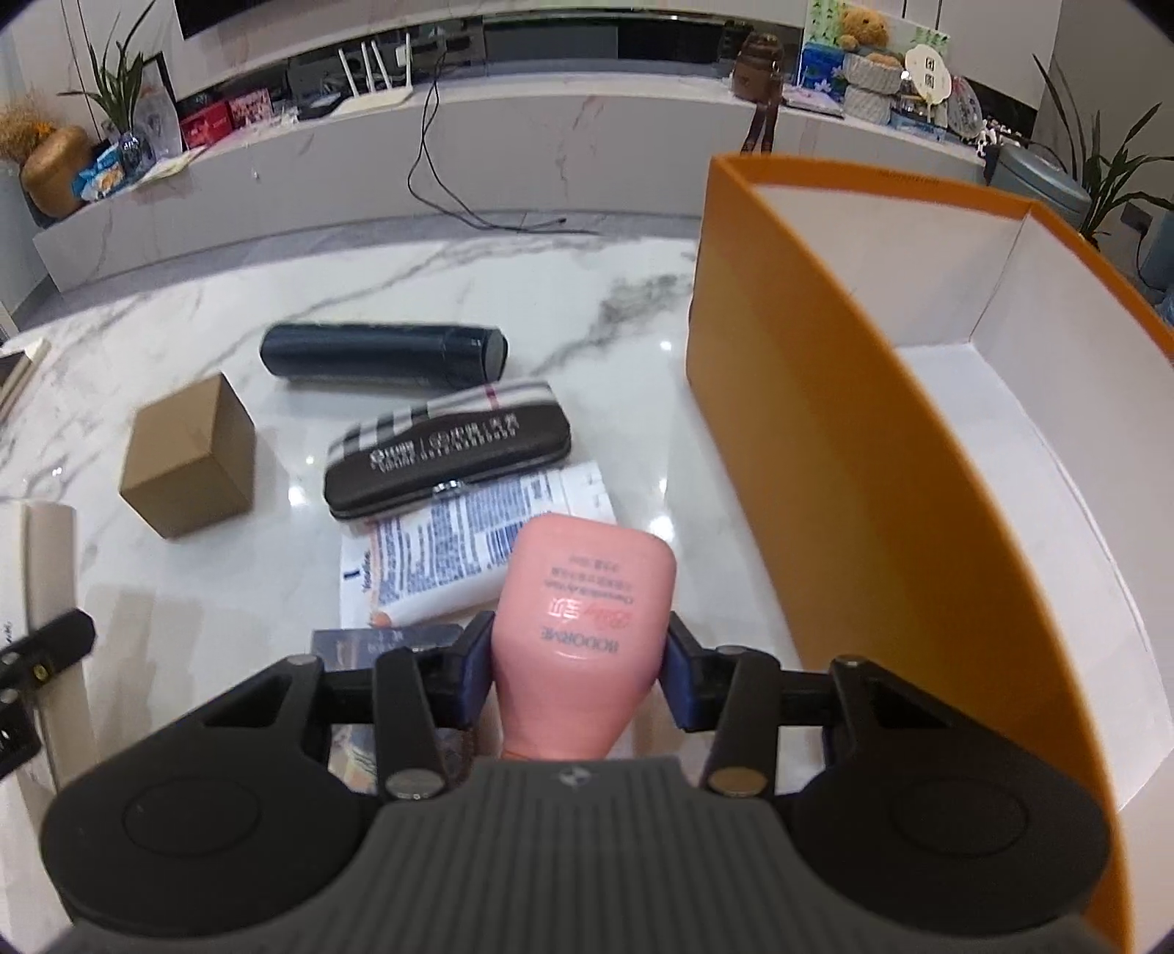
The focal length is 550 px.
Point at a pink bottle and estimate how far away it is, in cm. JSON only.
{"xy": [588, 617], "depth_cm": 10.9}
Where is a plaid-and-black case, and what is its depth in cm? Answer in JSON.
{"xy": [448, 448], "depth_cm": 21.0}
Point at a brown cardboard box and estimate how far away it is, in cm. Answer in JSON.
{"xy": [191, 463], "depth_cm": 19.4}
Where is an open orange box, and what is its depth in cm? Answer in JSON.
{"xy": [844, 441], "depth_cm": 13.2}
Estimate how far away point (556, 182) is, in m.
1.10
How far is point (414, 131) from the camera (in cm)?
100.9
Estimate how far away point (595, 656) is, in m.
0.11
